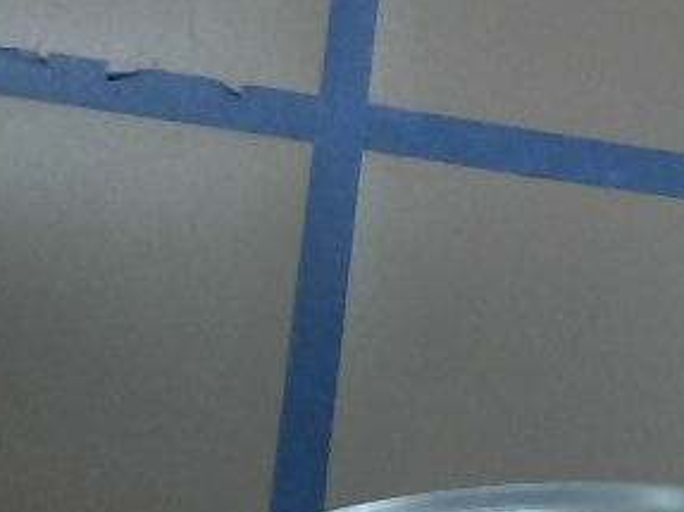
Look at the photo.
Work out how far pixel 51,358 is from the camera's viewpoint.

20.7 centimeters or so.

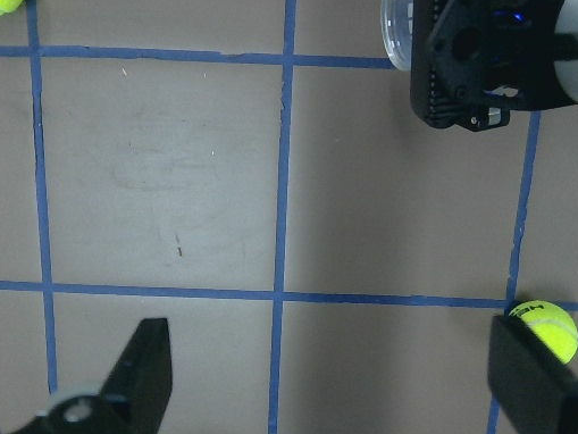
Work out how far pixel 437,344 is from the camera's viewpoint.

56.7 centimeters or so.

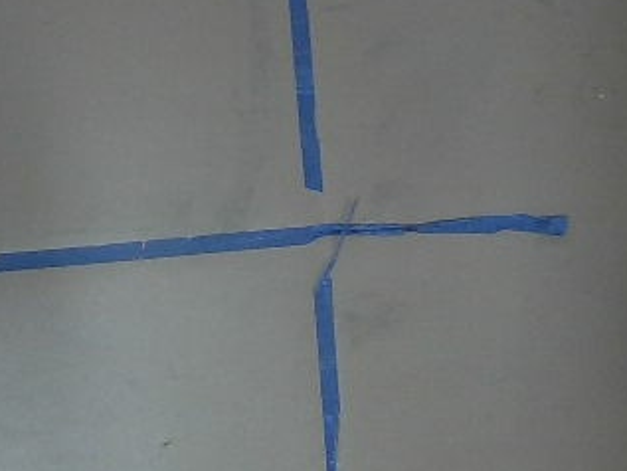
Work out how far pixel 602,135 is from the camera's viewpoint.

49.6 centimeters or so.

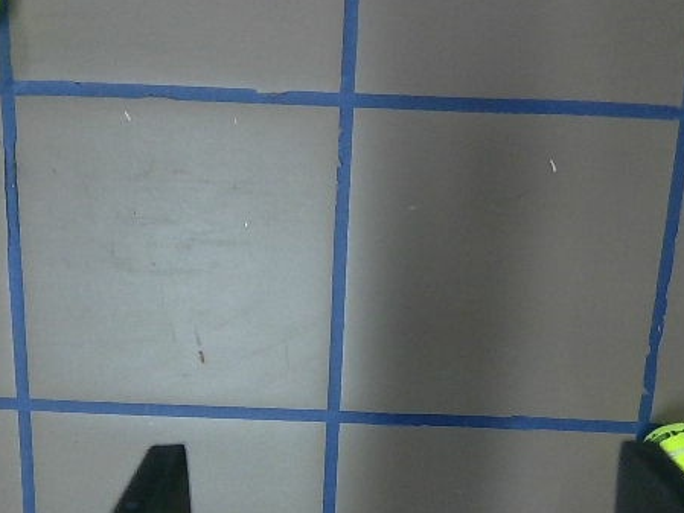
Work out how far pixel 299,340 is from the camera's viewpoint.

53.8 centimeters or so.

